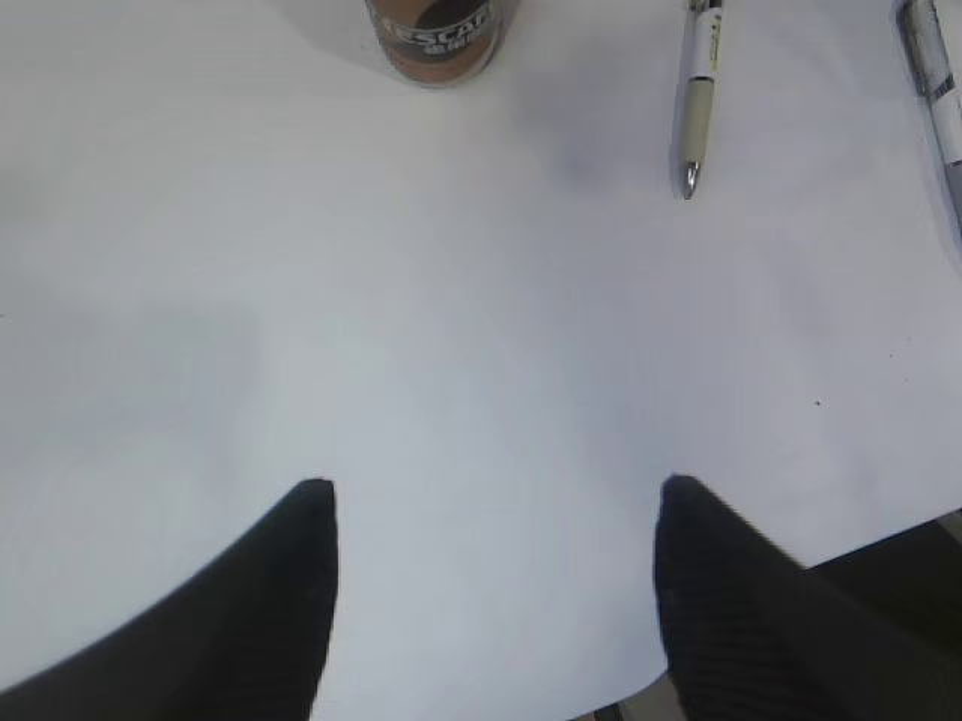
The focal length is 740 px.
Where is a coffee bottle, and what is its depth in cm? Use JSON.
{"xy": [439, 41], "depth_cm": 29.6}
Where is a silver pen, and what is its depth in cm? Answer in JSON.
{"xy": [699, 93], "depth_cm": 34.3}
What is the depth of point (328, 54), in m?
0.353
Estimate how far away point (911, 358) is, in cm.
34.6
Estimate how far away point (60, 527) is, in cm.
34.7
